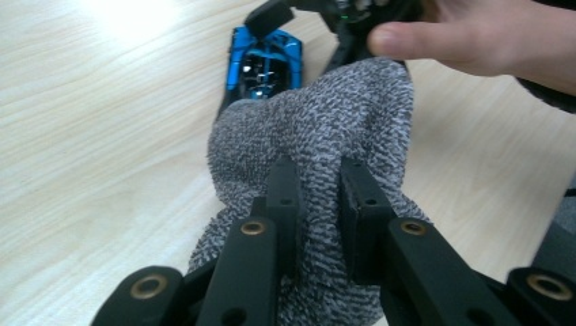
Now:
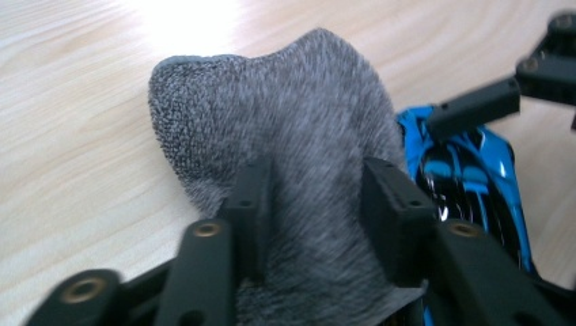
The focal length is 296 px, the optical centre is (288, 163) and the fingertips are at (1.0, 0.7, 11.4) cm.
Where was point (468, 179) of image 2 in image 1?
[271, 58]
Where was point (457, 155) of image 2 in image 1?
[269, 47]
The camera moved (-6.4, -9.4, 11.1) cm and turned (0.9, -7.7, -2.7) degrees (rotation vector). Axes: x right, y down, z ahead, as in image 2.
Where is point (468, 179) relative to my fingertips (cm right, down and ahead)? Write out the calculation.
Same point in image 1: (271, 58)
Lens distortion: small
Without the rotation = (271, 58) rotated by (-0.9, 7.7, 2.7) degrees = (316, 63)
Disparity in x = 316 - 468 = -152 px
Pixels from centre = 316 - 288 = 28 px
Depth = (focal length * move right - pixels from centre * move ahead) / disparity = (296 * (-6.4) - 28 * 11.1) / (-152) = (-1894.4 - 310.8) / (-152) = -2205.2 / (-152) = 14.5 cm
Right of the camera = (x - centre x) * depth / focal length = (468 - 288) * 14.5 / 296 = 8.8 cm
Down from the camera = (y - centre y) * depth / focal length = (179 - 163) * 14.5 / 296 = 0.8 cm
From the fingertips = (right, down, depth) - fingertips = (8.8, 0.8, 14.5) - (1.0, 0.7, 11.4) = (7.8, 0.1, 3.1) cm
Between the fingers? no
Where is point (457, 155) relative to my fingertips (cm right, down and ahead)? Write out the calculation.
Same point in image 1: (269, 47)
Lens distortion: small
Without the rotation = (269, 47) rotated by (-0.9, 7.7, 2.7) degrees = (314, 52)
Disparity in x = 314 - 457 = -143 px
Pixels from centre = 314 - 288 = 26 px
Depth = (focal length * move right - pixels from centre * move ahead) / disparity = (296 * (-6.4) - 26 * 11.1) / (-143) = (-1894.4 - 288.6) / (-143) = -2183 / (-143) = 15.3 cm
Right of the camera = (x - centre x) * depth / focal length = (457 - 288) * 15.3 / 296 = 8.7 cm
Down from the camera = (y - centre y) * depth / focal length = (155 - 163) * 15.3 / 296 = -0.4 cm
From the fingertips = (right, down, depth) - fingertips = (8.7, -0.4, 15.3) - (1.0, 0.7, 11.4) = (7.7, -1.1, 3.9) cm
Between the fingers? no
